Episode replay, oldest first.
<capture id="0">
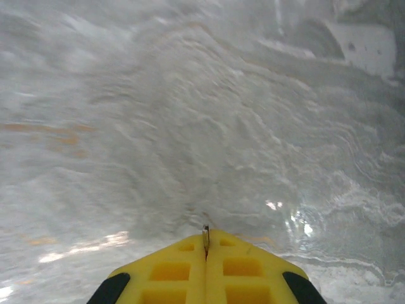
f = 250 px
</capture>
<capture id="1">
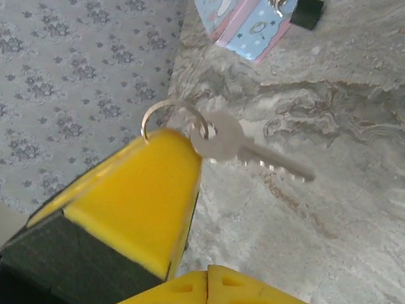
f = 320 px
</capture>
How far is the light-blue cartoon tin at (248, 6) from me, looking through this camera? 0.373 m
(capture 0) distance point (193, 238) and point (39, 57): 0.093 m
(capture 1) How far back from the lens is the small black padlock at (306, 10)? 0.361 m
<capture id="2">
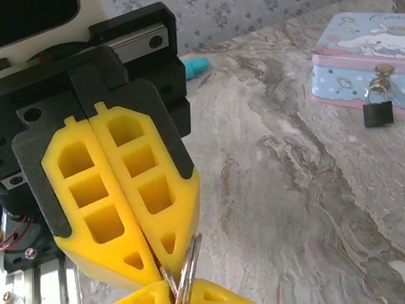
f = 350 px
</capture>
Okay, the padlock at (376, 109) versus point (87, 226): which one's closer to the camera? Point (87, 226)
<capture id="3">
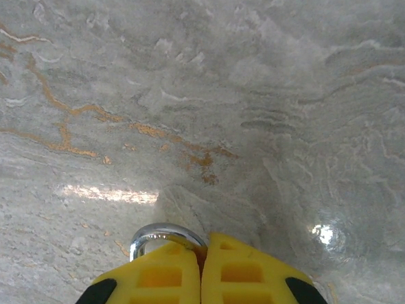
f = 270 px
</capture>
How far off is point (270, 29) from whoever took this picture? 0.079 m
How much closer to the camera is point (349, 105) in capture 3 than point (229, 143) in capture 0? 0.027 m
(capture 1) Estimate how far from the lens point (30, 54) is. 0.570 m
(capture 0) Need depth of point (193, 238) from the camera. 0.086 m
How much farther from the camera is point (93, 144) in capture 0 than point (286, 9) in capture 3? 0.028 m
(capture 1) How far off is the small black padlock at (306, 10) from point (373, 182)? 0.205 m
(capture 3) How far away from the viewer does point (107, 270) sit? 0.110 m
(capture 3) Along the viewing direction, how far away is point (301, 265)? 0.100 m
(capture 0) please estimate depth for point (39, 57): 0.098 m
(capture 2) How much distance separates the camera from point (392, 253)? 0.331 m
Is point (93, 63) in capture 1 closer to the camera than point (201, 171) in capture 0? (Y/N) N
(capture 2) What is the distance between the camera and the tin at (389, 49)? 0.449 m
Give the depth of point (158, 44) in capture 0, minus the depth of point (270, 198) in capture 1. -0.268 m
